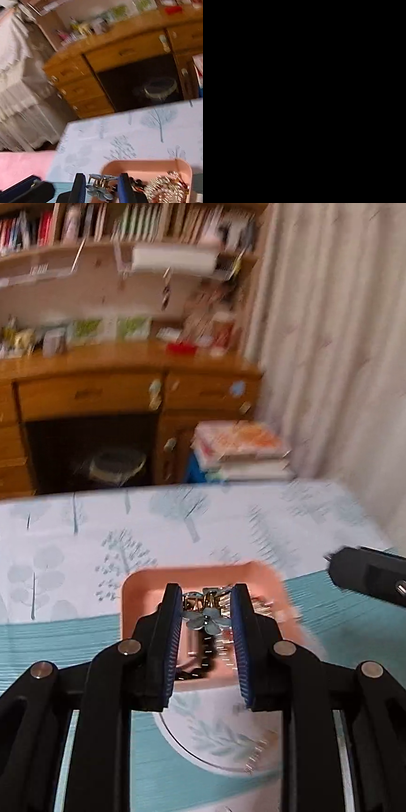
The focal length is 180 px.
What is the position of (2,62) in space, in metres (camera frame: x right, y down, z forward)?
(-0.813, -0.354, 1.284)

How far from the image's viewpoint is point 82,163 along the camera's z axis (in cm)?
43.2

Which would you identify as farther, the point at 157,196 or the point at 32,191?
the point at 157,196

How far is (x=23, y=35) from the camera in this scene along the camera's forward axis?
118.6cm

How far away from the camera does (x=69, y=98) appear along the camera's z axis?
1.323m

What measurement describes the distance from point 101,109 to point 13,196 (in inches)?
46.57

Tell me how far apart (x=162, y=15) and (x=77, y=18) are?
765mm

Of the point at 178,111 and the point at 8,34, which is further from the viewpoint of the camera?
the point at 8,34

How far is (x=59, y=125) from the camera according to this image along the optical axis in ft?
4.649

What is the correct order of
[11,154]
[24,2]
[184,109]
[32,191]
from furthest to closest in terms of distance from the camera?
[24,2]
[11,154]
[184,109]
[32,191]

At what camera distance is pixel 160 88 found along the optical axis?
1229 millimetres

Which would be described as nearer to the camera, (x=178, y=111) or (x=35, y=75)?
(x=178, y=111)

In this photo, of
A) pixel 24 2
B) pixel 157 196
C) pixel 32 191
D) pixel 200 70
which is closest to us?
pixel 32 191

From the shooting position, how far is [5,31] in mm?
1185

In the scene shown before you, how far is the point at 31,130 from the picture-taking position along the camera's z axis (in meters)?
1.554

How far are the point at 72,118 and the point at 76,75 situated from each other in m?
0.464

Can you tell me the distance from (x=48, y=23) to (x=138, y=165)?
134.8 centimetres

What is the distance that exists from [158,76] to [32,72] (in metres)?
0.937

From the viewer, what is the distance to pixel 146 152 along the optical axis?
37.0 centimetres

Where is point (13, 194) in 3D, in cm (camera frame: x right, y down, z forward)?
(-8.9, 8.8, 14.0)

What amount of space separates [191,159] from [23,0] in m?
1.420

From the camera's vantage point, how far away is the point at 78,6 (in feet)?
4.433

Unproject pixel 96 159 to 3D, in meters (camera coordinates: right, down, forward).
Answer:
(-0.013, 0.144, 0.422)
